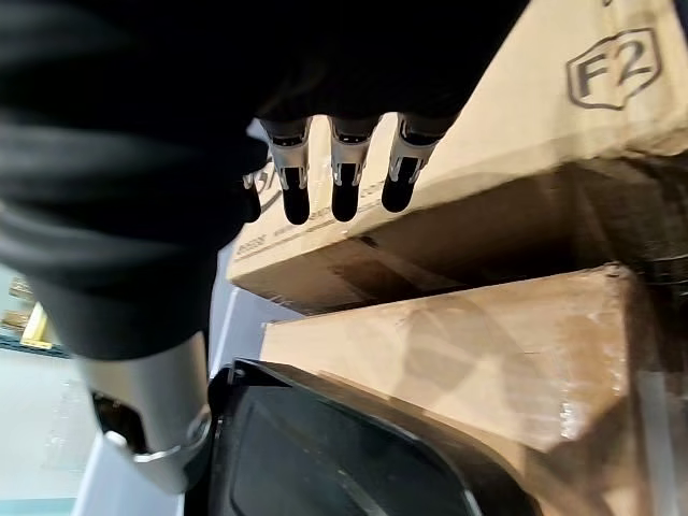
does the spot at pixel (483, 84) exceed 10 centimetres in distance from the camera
yes
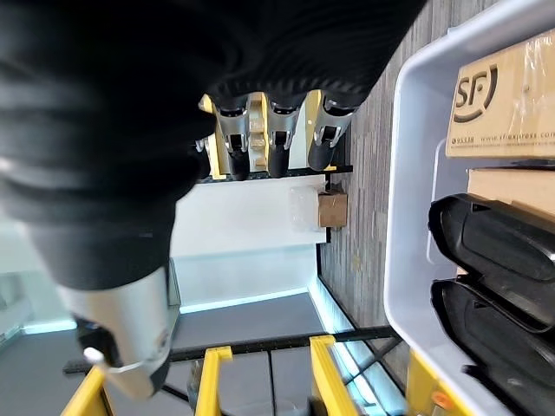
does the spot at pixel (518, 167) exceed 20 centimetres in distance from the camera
yes
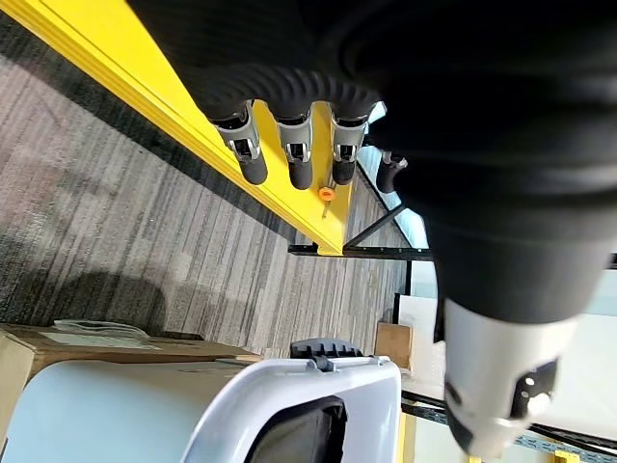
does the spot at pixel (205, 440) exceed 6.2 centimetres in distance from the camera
yes
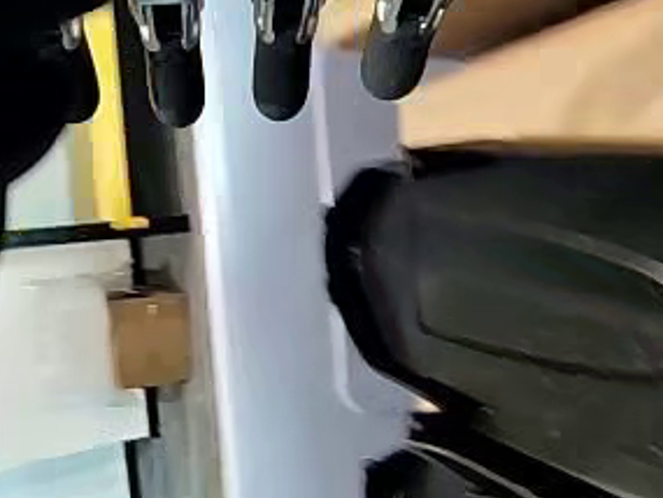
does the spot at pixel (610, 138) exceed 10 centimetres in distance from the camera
yes
